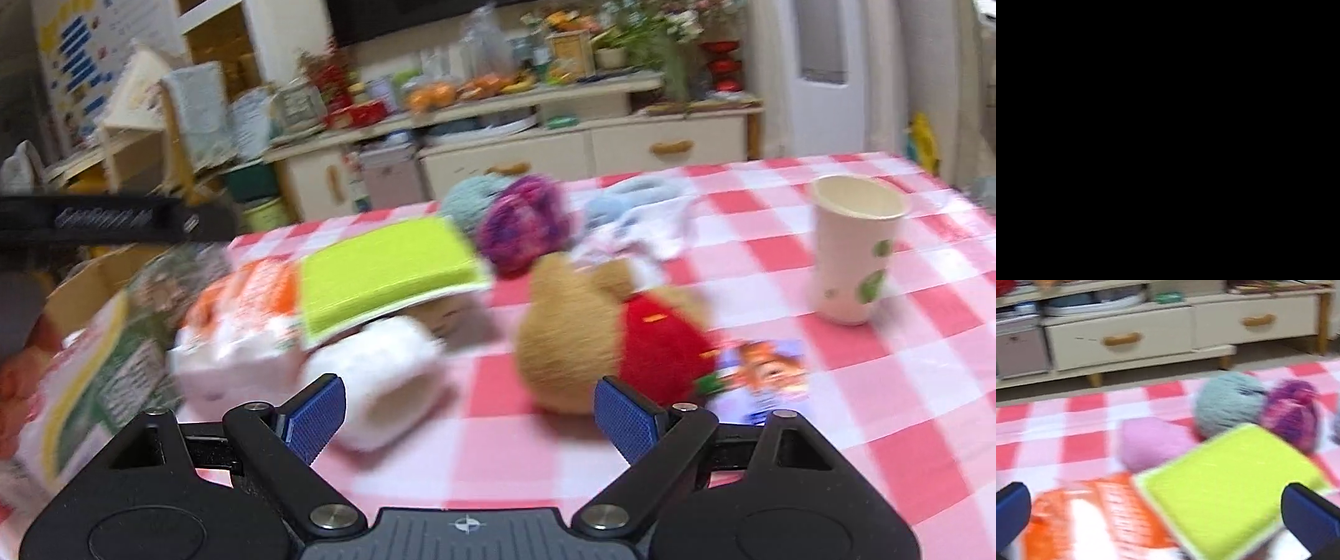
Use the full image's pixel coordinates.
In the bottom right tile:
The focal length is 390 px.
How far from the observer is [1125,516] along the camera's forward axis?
23.7cm

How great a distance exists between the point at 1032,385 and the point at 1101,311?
0.43 meters

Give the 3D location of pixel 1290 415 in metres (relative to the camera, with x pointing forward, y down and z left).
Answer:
(0.346, -0.003, -0.113)

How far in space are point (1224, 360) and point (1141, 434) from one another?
119.3 cm

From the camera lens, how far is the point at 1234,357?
5.089 ft

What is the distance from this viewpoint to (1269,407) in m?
0.37

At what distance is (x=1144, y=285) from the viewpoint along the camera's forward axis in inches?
54.48

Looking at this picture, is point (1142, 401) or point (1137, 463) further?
point (1142, 401)

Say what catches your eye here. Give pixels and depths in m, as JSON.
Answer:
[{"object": "orange tissue pack", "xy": [1103, 530], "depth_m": 0.222}, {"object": "green sponge", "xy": [1228, 489], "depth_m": 0.257}]

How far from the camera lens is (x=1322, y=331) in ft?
4.93

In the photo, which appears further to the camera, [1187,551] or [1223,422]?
[1223,422]

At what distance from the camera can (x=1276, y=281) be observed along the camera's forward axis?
1.39m

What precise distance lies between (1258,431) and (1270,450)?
23 mm

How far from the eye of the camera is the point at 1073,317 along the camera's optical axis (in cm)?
131.9

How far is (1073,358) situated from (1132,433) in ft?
3.62

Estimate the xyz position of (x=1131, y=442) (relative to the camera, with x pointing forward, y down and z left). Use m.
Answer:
(0.349, 0.020, 0.033)

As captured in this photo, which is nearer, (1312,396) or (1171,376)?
(1312,396)

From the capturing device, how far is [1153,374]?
1.51 metres
